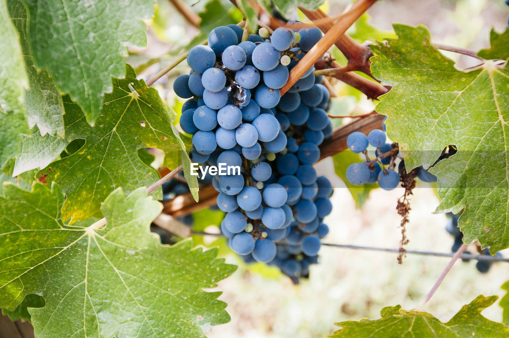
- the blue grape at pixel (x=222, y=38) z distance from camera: 23.7 centimeters
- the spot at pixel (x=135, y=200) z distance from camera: 22.9 centimeters
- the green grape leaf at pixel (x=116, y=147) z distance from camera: 26.3 centimeters
